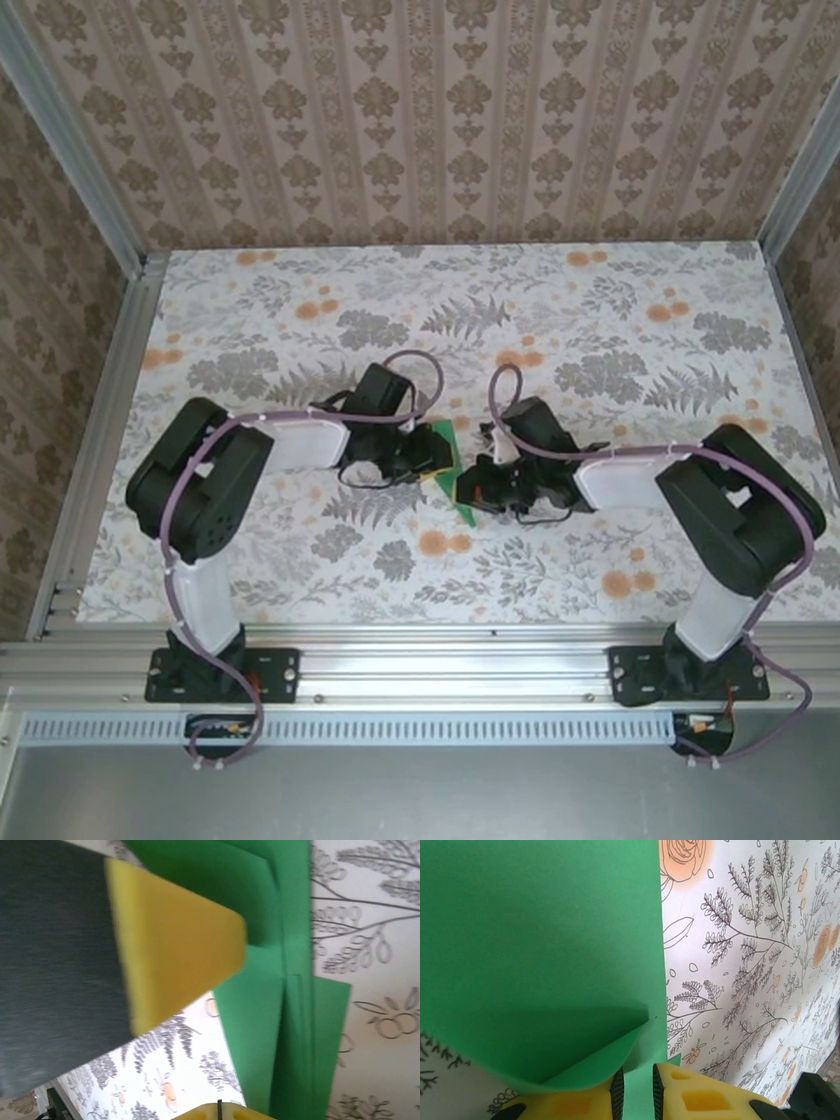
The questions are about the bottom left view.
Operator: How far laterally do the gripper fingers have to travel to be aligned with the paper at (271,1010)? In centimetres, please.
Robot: 1.7 cm right.
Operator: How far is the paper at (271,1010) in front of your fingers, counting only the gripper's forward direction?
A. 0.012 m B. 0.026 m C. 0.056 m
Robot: A
